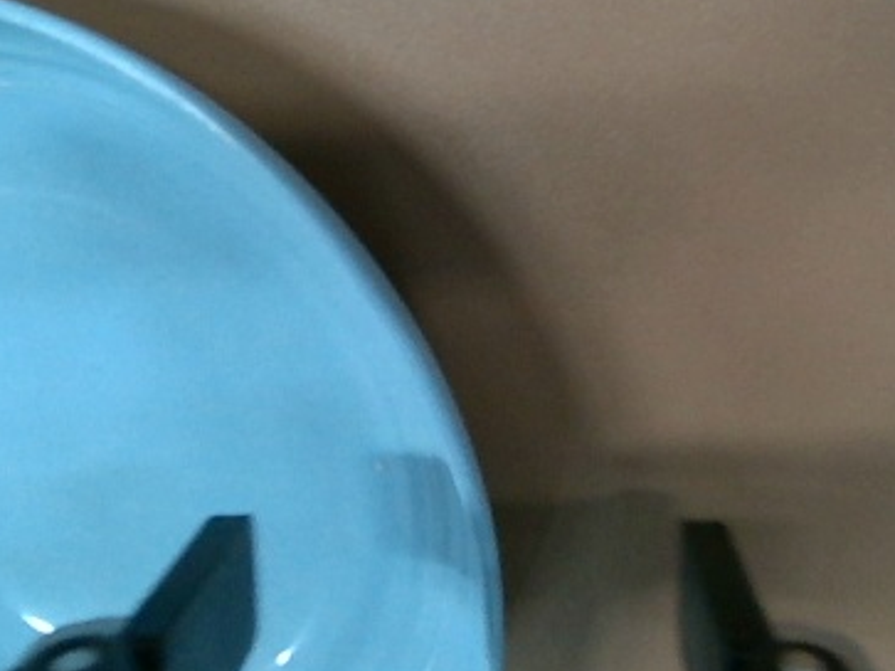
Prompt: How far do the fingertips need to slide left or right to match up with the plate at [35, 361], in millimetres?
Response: left 88 millimetres

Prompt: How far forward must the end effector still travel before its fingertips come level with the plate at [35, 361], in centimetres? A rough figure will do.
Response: 3 centimetres

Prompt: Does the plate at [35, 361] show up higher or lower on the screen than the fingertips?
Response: higher

